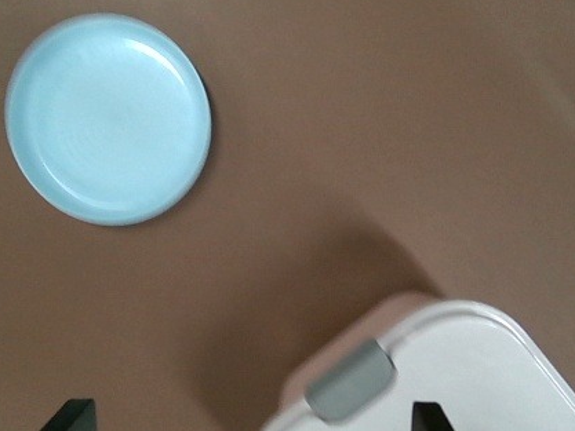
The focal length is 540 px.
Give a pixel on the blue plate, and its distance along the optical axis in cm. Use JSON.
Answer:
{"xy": [108, 119], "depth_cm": 49.9}

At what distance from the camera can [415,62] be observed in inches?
19.81

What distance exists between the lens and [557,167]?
51.5 cm

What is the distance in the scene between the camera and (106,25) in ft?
1.590

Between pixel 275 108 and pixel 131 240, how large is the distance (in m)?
0.187

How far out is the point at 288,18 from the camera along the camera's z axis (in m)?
0.498

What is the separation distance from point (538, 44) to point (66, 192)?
1.526 feet

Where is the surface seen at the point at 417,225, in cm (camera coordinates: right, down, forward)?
(12.6, 1.0, 51.9)

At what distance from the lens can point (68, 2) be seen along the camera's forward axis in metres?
0.494

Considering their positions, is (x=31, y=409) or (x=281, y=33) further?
(x=31, y=409)

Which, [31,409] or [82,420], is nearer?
[82,420]

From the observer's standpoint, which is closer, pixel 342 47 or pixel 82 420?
pixel 82 420

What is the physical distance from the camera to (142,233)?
0.516 metres

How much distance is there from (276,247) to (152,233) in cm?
12.1

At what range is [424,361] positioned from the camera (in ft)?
1.220

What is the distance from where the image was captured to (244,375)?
0.532 metres

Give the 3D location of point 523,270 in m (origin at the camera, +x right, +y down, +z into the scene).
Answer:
(0.232, 0.055, 0.523)

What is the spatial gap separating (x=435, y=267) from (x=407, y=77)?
0.185 m
